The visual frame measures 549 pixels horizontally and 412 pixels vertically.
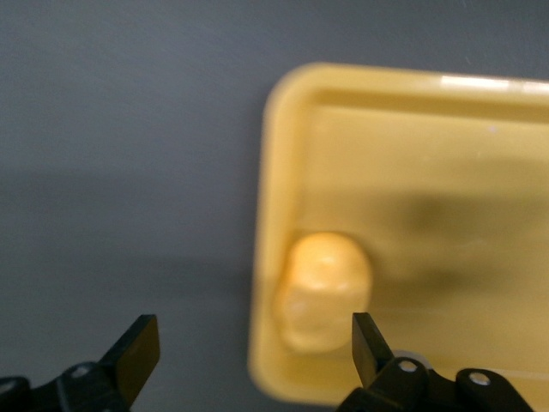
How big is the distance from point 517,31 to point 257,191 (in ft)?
0.707

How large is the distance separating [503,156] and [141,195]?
283mm

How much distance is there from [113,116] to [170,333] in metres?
0.192

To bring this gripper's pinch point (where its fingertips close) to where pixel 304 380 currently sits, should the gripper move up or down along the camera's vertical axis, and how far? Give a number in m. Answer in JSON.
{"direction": "down", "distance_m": 0.081}

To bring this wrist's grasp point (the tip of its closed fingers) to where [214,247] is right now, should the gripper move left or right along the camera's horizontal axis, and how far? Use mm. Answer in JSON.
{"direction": "left", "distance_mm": 42}

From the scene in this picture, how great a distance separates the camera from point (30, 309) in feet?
0.988

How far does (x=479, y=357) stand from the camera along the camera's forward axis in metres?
0.289

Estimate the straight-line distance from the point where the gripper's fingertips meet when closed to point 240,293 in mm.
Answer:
126

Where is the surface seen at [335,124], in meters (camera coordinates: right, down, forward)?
(0.044, -0.063, 0.247)

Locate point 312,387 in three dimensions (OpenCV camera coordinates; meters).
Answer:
(0.029, 0.147, 0.274)

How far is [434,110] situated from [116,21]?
240 mm

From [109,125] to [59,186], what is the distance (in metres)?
0.068

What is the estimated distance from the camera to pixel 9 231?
28.3 cm

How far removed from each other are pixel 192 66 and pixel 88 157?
0.111 m

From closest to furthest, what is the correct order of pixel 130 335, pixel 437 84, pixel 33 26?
pixel 130 335
pixel 437 84
pixel 33 26

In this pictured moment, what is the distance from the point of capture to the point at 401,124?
0.246 m

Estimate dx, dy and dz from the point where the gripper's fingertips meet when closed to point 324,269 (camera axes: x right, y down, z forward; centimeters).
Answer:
(4.3, -2.1, 6.1)

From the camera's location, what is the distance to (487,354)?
0.944 feet

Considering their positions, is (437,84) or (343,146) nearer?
(437,84)

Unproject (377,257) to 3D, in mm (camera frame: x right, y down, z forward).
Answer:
(81, 39, 271)

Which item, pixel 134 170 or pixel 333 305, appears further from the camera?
pixel 134 170

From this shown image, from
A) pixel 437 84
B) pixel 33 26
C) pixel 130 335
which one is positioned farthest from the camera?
pixel 33 26

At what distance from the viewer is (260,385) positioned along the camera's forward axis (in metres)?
0.310

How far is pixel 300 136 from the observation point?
247mm

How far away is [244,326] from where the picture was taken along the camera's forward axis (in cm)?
29.5

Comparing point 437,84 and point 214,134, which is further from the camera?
point 214,134

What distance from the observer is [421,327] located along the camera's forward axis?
284 mm
